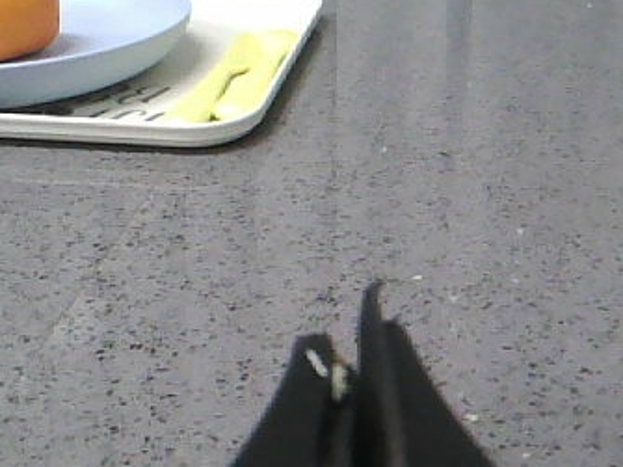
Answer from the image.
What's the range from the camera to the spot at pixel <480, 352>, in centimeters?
~28.4 cm
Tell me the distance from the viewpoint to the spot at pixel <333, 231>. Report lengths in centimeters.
~35.4 cm
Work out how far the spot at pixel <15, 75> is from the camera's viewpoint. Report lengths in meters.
~0.428 m
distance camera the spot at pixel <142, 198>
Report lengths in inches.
~15.1 in
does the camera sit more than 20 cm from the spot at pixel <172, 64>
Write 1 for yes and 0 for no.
1
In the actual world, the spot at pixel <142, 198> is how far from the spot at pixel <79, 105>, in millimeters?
~113 mm
